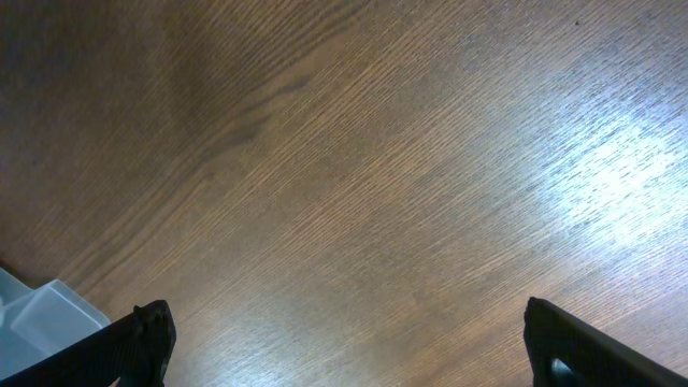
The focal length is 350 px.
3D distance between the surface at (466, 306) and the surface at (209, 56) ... 25.8 centimetres.
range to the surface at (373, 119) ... 22.9 centimetres.
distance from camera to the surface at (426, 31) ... 20.8 centimetres.
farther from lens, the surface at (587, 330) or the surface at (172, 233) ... The surface at (172, 233).
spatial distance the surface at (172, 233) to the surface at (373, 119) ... 17.9 centimetres.
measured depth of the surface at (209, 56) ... 22.6 centimetres.
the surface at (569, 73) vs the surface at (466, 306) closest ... The surface at (569, 73).
